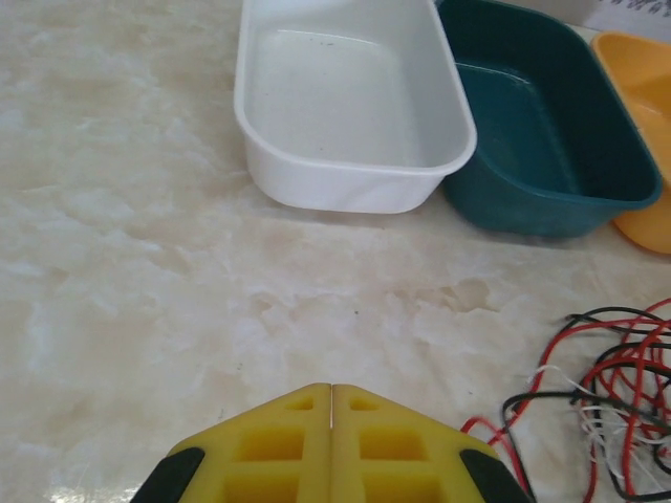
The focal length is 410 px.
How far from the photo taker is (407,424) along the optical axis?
0.07 m

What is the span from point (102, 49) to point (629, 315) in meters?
0.48

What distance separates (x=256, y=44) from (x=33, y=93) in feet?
0.59

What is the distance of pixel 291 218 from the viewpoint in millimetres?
299

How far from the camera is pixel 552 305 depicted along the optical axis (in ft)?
1.02

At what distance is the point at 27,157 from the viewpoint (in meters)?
0.28

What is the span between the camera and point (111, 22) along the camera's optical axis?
362 millimetres

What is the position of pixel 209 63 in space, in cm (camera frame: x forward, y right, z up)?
(36.3, -10.6, 17.0)

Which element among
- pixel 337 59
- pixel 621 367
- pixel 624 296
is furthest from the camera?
pixel 337 59

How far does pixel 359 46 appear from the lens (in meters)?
0.41

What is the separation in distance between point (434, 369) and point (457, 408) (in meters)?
0.03

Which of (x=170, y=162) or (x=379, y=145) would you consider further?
(x=379, y=145)

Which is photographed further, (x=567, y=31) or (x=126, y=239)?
(x=567, y=31)

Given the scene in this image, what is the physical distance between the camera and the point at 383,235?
0.31 meters

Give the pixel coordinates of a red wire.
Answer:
(476, 420)

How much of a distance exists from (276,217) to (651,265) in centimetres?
32.7

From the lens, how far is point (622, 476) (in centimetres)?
25.2

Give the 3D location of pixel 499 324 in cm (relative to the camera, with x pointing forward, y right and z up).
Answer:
(29.2, 12.1, -4.9)
